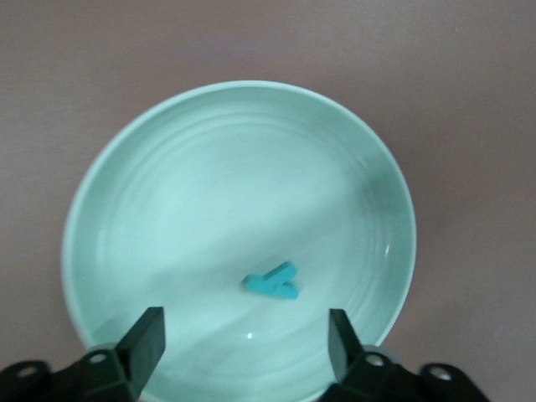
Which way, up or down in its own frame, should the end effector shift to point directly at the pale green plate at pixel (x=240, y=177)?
up
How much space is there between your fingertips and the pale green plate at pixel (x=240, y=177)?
8 centimeters
